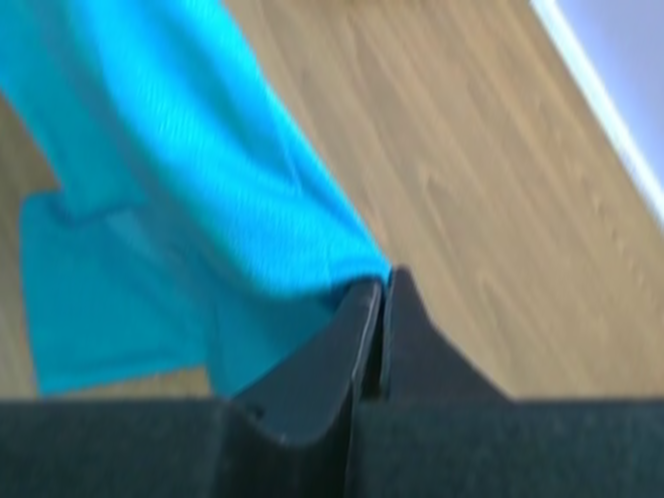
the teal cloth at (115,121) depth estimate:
152 millimeters
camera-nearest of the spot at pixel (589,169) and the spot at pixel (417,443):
the spot at pixel (417,443)
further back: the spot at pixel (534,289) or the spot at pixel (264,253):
the spot at pixel (534,289)
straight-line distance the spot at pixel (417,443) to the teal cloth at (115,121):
134 millimeters
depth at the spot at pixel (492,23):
729 millimeters
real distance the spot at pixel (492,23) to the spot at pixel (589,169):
195 millimeters
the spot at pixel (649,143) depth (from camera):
713 millimeters
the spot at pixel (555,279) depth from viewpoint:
645 millimeters
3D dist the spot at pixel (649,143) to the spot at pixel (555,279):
209 millimeters
